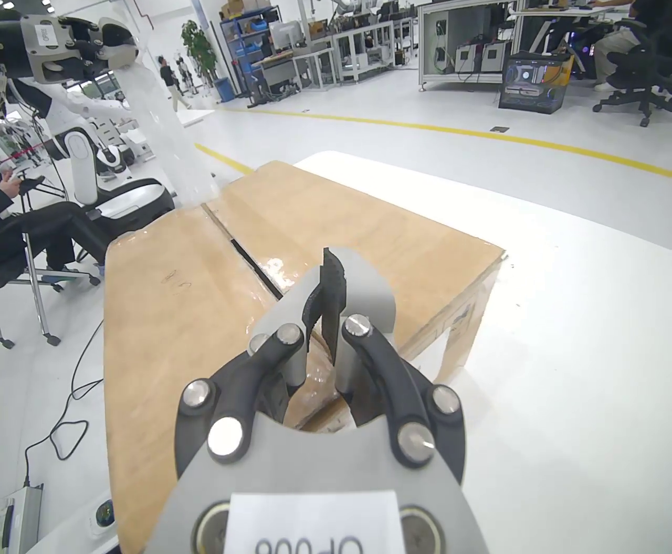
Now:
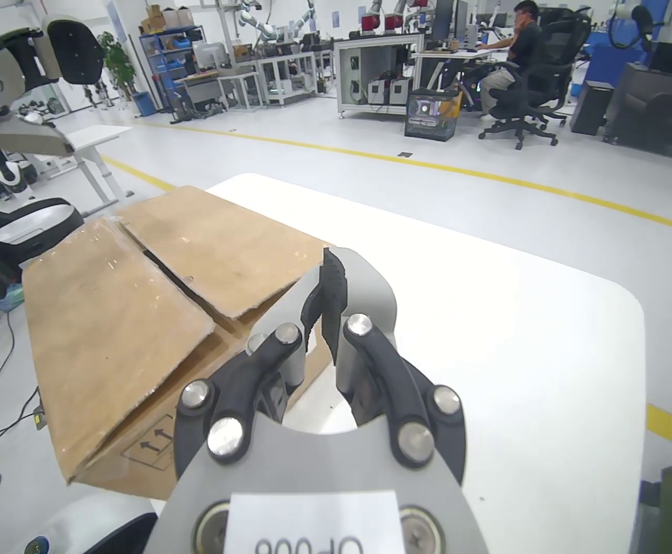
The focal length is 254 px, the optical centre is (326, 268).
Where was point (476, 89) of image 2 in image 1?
[589, 53]
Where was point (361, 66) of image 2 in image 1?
[448, 31]
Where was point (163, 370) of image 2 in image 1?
hidden
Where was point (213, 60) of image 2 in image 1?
[289, 40]
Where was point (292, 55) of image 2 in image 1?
[369, 26]
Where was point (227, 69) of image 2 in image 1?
[301, 48]
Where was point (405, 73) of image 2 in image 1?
[501, 36]
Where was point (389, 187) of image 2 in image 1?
[478, 167]
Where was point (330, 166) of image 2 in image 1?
[408, 144]
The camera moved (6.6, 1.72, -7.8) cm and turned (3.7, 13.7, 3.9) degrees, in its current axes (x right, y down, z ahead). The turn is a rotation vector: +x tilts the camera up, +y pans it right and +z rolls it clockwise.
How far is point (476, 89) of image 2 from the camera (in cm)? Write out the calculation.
Match in image 1: (589, 53)
Lens distortion: too large to triangulate
Depth by eye ≈ 297.6 cm
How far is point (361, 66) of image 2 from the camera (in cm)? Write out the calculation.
Match in image 1: (448, 31)
Lens distortion: too large to triangulate
Depth by eye ≈ 301.2 cm
